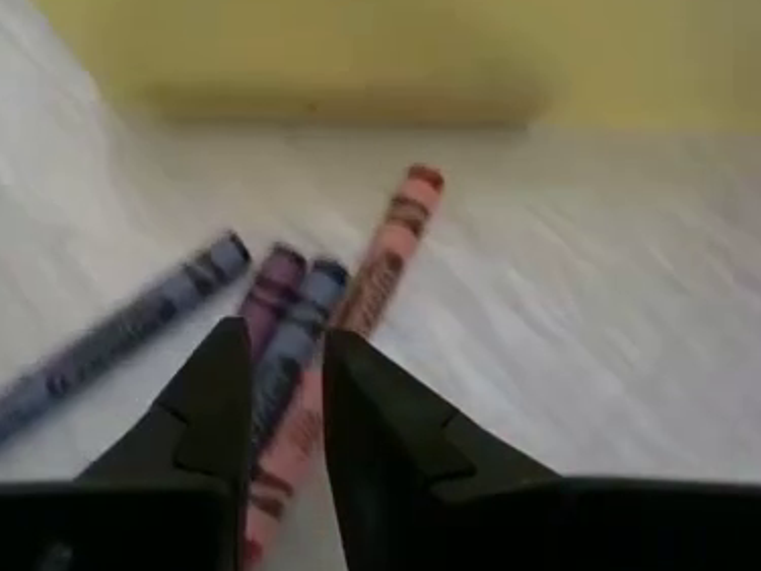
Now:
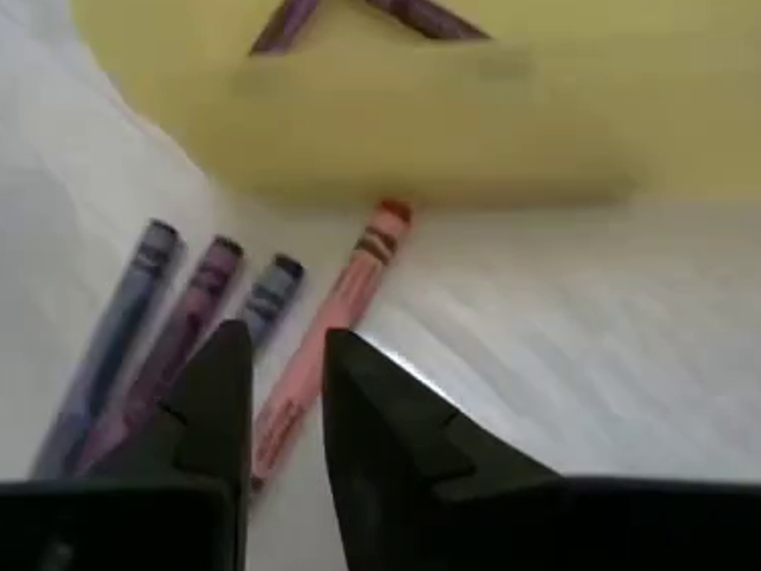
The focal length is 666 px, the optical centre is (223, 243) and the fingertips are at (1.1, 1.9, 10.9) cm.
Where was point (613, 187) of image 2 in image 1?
[517, 108]
